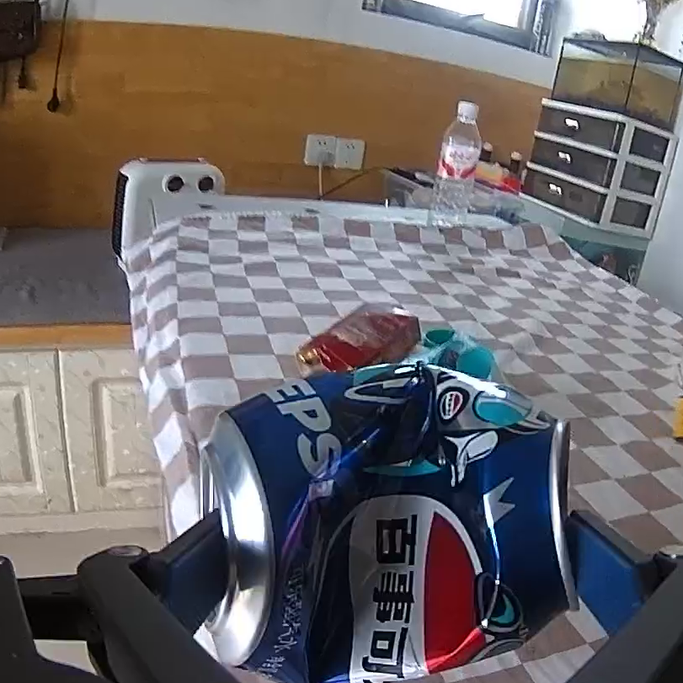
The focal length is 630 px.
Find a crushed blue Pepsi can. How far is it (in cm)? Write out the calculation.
Pixel: (392, 505)
Edge pixels: (225, 534), (565, 518)
Span in pixels = √((565 - 225)² + (534 - 518)²) = 340 px
Real span ≈ 6.9 cm
Distance = focal length × real span / span in pixels = 630 × 6.9 / 340 = 12.8 cm
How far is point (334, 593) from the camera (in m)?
0.12
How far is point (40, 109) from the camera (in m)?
1.25
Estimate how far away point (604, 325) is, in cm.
71.5
